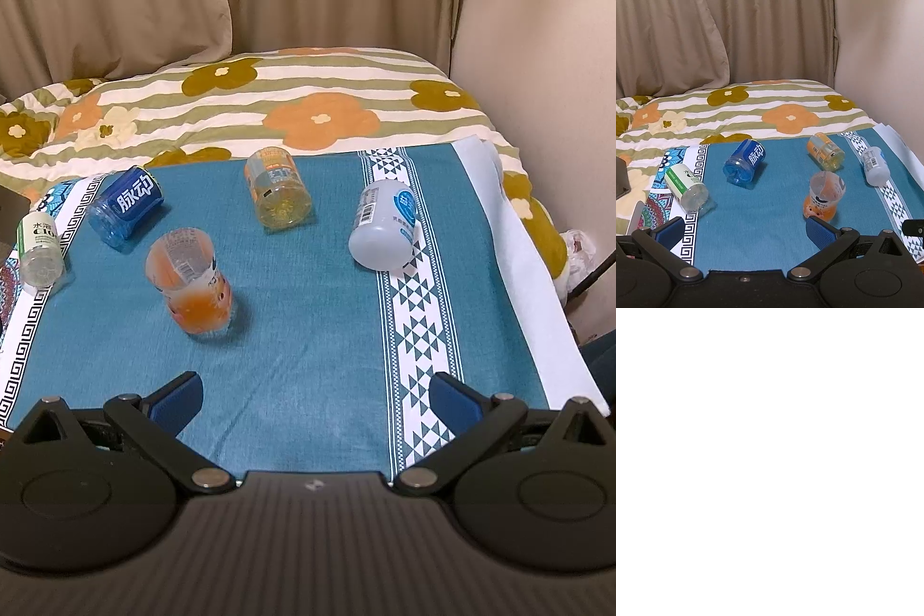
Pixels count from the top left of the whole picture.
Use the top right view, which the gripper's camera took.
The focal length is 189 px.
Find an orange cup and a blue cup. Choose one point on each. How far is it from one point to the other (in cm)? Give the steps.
Orange cup: at (823, 195), depth ≈ 26.2 cm
Blue cup: at (745, 160), depth ≈ 36.3 cm
Offset in the image plane ≈ 13.0 cm
Depth offset = 36.3 - 26.2 = 10.1 cm
Total distance = √(offset in the image plane² + depth offset²) = √(13.0² + 10.1²) = 16.5 cm
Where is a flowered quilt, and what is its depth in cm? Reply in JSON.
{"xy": [723, 111], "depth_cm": 99.4}
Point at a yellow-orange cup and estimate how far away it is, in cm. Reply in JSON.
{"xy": [826, 151], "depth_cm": 37.4}
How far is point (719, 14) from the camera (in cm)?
92.4
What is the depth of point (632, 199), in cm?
62.5
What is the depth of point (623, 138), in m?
0.931
